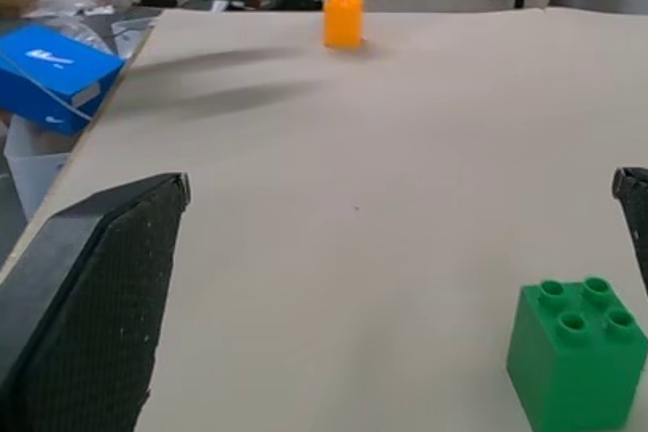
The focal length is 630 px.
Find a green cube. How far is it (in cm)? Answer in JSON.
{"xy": [578, 348], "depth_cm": 19.1}
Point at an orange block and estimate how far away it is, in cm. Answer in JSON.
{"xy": [344, 10], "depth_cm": 53.9}
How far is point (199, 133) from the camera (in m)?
0.391
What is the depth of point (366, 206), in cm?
32.4
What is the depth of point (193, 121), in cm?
40.4
